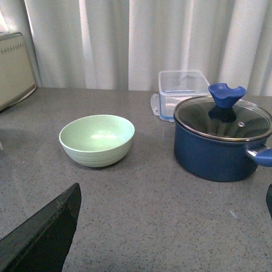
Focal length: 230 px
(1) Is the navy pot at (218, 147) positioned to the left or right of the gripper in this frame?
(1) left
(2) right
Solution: 2
